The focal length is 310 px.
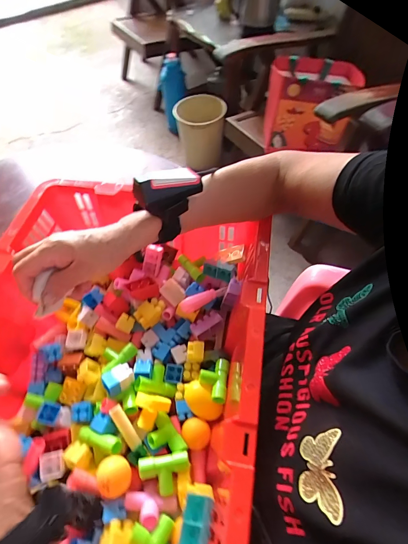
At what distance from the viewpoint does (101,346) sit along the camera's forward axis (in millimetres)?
467

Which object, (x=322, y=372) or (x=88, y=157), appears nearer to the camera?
(x=322, y=372)

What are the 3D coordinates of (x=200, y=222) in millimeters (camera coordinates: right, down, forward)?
(-5, -62, 394)

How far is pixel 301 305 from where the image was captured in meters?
0.557

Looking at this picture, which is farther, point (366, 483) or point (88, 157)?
point (88, 157)

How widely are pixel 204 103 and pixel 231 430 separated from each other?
1304 mm

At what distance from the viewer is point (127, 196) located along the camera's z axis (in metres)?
0.468

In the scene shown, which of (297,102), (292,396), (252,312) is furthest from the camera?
(297,102)

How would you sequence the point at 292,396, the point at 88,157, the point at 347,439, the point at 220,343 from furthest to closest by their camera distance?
the point at 88,157 → the point at 220,343 → the point at 292,396 → the point at 347,439

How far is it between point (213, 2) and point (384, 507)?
1.742m

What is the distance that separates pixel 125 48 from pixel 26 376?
6.076 feet

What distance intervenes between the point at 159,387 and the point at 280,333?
232 mm

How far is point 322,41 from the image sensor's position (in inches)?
42.28

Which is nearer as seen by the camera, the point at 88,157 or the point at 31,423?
the point at 31,423

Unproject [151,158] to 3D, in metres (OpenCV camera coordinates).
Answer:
(-0.268, -0.585, 1.616)

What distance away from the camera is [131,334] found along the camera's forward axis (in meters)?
0.474

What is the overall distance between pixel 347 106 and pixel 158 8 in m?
1.300

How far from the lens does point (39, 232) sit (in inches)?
18.14

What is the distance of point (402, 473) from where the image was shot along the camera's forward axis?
0.571 feet

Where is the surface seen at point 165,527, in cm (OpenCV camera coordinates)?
(-4.0, 26.8, 32.9)

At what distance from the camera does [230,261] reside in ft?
1.563

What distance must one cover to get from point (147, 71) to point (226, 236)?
69.09 inches

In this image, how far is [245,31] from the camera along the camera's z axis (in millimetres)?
1209
